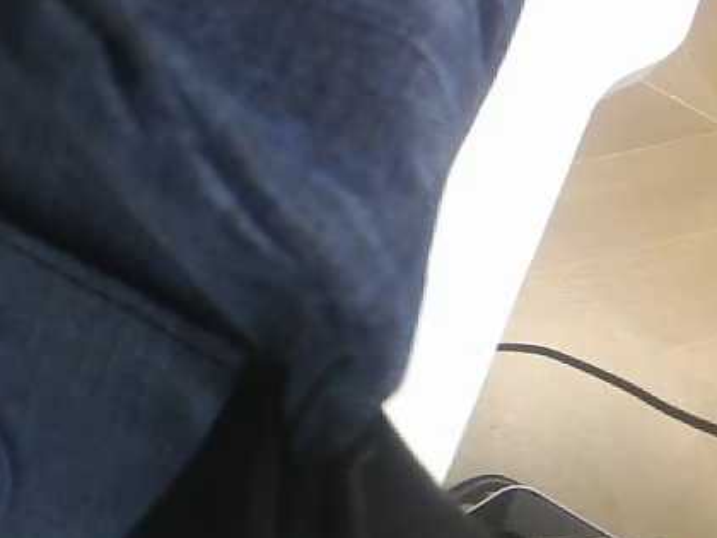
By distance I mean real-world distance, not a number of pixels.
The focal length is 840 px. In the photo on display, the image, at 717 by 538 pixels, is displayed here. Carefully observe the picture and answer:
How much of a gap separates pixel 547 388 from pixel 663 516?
203 mm

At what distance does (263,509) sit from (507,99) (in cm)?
27.1

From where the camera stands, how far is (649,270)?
1.23m

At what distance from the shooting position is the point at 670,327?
1215mm

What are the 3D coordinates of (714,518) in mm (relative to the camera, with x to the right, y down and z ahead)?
(444, 310, 1138)

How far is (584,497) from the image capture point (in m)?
1.09

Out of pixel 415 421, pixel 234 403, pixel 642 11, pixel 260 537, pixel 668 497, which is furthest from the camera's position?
pixel 668 497

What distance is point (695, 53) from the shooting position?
4.591ft

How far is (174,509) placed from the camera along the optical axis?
0.08 m

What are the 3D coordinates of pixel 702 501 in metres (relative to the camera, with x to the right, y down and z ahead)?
(0.432, 0.291, 1.142)

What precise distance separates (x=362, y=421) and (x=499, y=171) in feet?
0.75

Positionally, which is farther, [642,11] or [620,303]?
[620,303]

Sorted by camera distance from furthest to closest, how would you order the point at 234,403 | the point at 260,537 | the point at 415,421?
1. the point at 415,421
2. the point at 234,403
3. the point at 260,537

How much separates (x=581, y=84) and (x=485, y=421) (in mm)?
791

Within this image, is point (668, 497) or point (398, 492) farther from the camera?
point (668, 497)

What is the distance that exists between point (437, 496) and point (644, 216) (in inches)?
49.05

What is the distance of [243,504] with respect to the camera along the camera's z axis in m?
0.08

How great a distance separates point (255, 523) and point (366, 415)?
25 millimetres

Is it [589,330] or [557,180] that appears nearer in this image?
[557,180]

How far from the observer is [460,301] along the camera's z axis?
0.29 meters

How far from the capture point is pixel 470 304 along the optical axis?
0.29 m

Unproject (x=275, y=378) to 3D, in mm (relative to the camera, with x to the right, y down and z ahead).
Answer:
(-11, 14, 111)

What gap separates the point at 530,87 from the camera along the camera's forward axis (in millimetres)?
334
